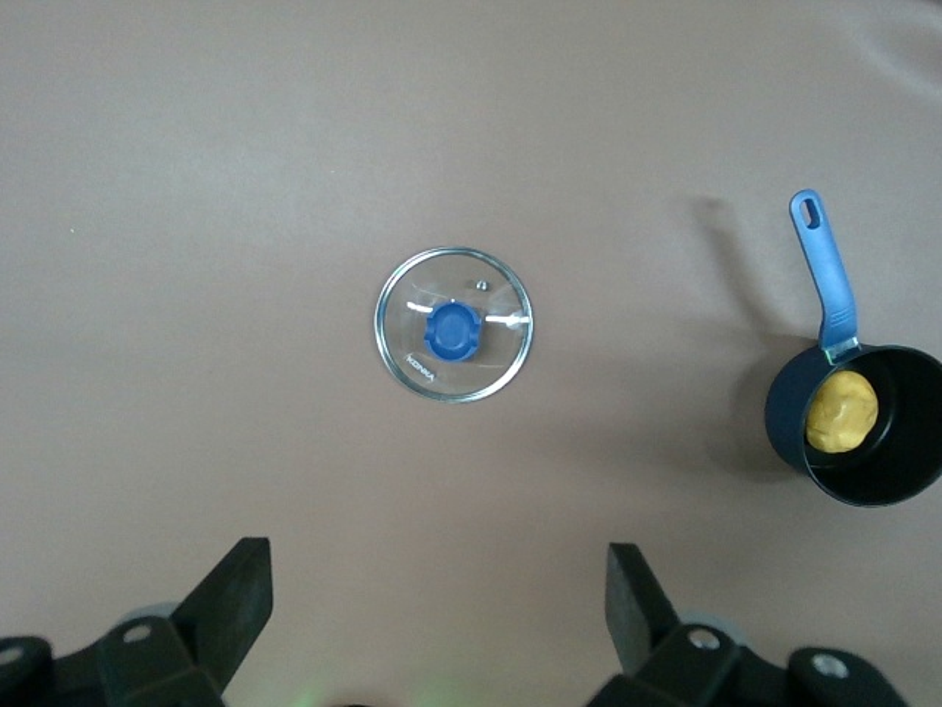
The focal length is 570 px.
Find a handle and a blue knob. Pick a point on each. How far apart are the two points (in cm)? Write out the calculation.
Handle: pixel (839, 308), depth ≈ 54.5 cm
Blue knob: pixel (452, 324), depth ≈ 57.8 cm
Gap in the image plane ≈ 37.4 cm
Depth gap = 57.8 − 54.5 = 3.3 cm
Total distance = √(gap in the image plane² + depth gap²) = √(37.4² + 3.3²) = 37.5 cm
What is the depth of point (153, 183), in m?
0.604
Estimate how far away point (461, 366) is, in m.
0.642
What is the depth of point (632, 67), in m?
0.595
